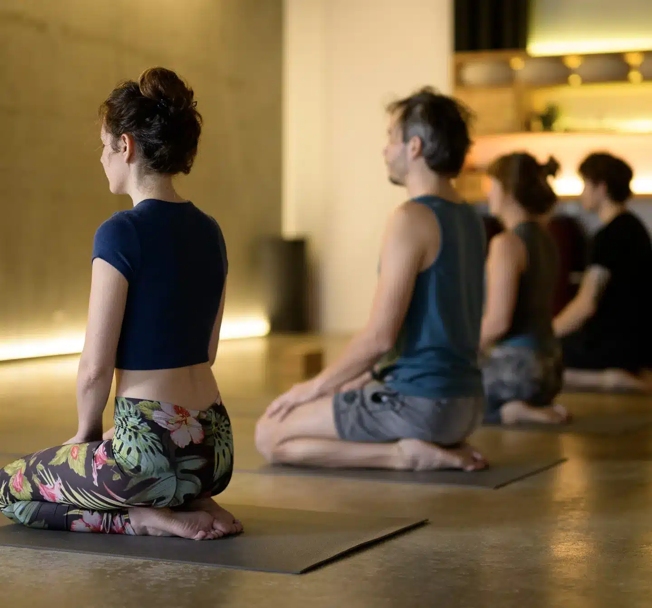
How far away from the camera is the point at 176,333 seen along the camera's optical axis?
2014 mm

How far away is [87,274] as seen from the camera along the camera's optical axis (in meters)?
6.94

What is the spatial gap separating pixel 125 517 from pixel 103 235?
0.53 meters

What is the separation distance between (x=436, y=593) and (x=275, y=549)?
35 cm

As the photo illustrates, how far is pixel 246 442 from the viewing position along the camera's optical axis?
3.49m

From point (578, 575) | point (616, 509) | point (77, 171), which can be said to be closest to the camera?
point (578, 575)

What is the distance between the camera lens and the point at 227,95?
8211 millimetres

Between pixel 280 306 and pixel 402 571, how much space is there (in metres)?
6.93

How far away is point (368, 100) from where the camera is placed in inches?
353

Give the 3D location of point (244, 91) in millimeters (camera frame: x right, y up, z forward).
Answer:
(-608, 1586, 8422)

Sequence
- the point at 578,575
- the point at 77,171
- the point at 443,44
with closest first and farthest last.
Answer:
the point at 578,575
the point at 77,171
the point at 443,44

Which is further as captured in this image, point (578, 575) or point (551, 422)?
point (551, 422)

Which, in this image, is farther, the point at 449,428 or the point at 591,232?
the point at 591,232

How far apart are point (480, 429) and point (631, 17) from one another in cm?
509

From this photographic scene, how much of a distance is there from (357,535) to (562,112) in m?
6.41

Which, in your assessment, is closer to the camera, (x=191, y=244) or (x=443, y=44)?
(x=191, y=244)

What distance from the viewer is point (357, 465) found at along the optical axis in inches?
116

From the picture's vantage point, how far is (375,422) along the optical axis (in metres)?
2.90

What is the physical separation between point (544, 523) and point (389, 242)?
2.77ft

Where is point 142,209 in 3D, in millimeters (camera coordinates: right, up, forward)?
(-326, 168, 2002)

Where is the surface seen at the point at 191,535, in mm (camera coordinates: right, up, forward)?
(-244, -421, 2051)

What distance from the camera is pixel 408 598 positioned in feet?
5.68

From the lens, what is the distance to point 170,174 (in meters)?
2.04
